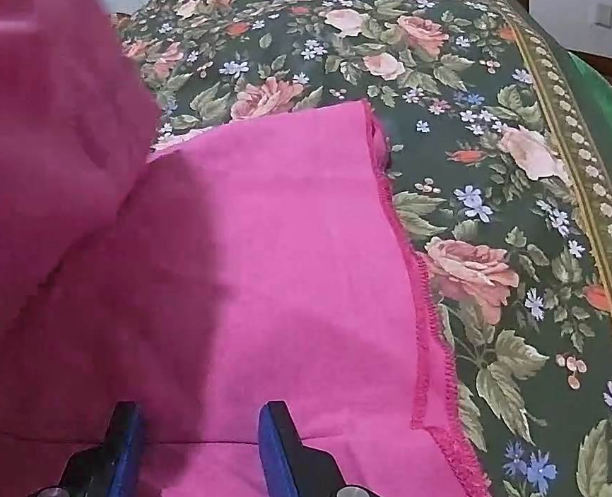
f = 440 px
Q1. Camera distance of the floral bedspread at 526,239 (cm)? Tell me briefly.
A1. The floral bedspread at 526,239 appears at a camera distance of 21.6 cm.

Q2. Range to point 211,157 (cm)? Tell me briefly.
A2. Point 211,157 is at a depth of 20.7 cm.

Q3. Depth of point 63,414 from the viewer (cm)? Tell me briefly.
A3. Point 63,414 has a depth from the camera of 10.9 cm.

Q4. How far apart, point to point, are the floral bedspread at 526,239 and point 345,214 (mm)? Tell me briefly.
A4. Point 345,214 lies at a distance from the floral bedspread at 526,239 of about 106 mm.

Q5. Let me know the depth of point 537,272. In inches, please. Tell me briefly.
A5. Seen from the camera, point 537,272 lies at a depth of 7.9 in.

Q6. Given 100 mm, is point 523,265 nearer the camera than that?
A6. No.

